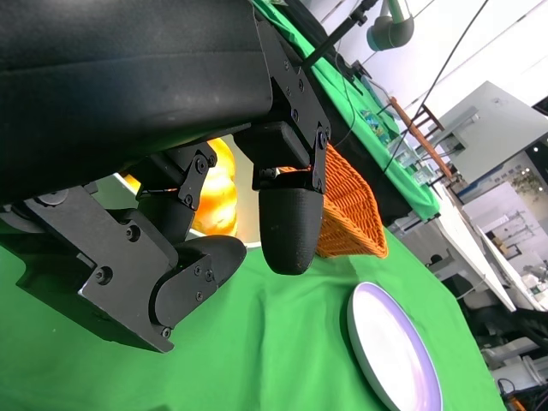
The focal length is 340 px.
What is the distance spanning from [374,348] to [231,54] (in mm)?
450

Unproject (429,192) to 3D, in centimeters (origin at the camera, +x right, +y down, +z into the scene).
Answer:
(47.2, -4.4, 105.9)

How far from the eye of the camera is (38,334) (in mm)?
197

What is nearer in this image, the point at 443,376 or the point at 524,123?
the point at 443,376

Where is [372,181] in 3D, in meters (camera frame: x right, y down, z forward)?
(0.279, -0.076, 1.012)

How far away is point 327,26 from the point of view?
1.659m

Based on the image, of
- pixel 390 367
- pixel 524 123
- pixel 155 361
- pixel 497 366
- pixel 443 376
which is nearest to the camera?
pixel 155 361

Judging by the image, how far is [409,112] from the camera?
1.819 meters

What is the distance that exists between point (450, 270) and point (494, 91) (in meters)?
0.752

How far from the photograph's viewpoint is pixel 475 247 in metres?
1.432

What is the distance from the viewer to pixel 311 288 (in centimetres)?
42.9

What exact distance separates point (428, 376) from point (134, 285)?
0.507m

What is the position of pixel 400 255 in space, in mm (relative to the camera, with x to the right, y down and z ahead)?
(267, 110, 745)

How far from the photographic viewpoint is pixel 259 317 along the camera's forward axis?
332 millimetres

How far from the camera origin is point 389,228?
1098mm

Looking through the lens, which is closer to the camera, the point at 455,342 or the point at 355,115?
the point at 455,342

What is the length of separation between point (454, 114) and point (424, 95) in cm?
38.4

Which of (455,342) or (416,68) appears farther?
(416,68)

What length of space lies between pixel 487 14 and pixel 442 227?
3.605ft

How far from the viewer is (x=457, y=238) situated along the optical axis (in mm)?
1221

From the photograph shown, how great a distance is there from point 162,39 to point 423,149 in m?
1.157

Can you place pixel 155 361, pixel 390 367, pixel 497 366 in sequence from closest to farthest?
pixel 155 361 → pixel 390 367 → pixel 497 366

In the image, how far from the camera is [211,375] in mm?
262
